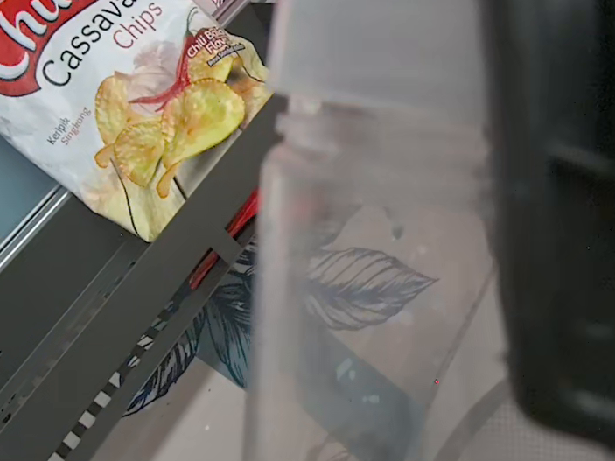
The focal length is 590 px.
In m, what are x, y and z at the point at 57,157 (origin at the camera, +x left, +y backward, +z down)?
(0.171, -0.480, -0.048)

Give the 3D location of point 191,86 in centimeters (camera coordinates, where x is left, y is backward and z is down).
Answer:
(7.9, -47.2, -10.0)

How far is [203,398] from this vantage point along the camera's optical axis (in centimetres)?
60.3

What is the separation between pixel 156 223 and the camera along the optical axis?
45.4 cm

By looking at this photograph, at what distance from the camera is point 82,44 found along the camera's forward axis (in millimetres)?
474

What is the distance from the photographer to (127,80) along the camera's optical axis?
474 millimetres

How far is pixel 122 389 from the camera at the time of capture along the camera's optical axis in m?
0.41

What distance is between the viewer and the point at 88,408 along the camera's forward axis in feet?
1.31

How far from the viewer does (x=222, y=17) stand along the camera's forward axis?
1.947ft

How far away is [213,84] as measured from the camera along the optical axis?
46.2 centimetres

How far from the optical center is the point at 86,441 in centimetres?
40.2
